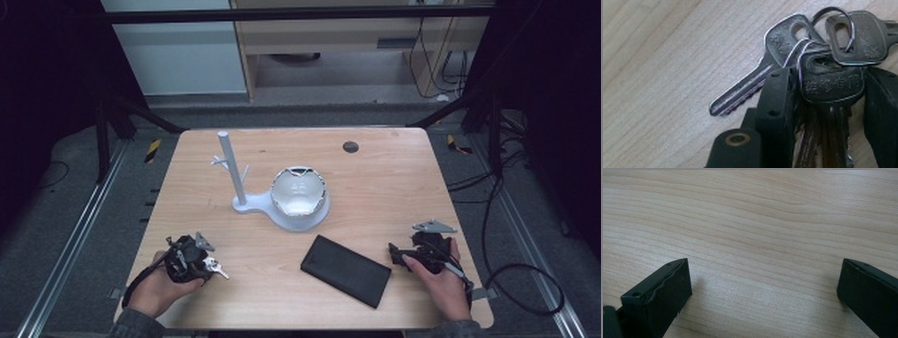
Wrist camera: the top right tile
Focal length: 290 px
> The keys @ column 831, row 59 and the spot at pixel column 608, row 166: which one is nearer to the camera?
keys @ column 831, row 59
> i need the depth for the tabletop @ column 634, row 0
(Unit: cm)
12.9
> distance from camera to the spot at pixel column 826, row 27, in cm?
8.6
